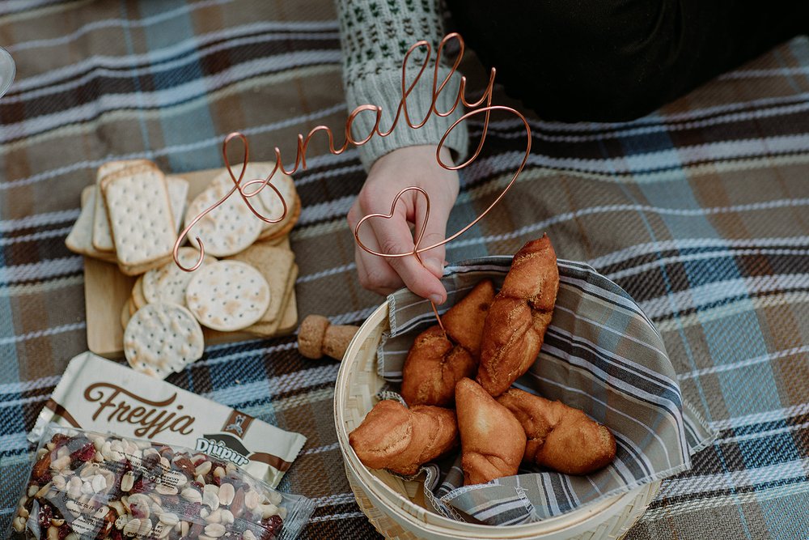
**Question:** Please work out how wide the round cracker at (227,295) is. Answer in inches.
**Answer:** about 2.7 inches

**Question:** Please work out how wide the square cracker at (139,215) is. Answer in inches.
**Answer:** about 2.0 inches

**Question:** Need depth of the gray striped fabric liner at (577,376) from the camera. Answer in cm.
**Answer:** about 68.0 centimetres

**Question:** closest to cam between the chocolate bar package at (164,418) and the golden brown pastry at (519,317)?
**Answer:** the golden brown pastry

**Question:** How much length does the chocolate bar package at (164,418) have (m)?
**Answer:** about 0.192 metres

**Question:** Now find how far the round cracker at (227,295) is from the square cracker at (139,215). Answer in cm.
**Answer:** about 10.2 centimetres

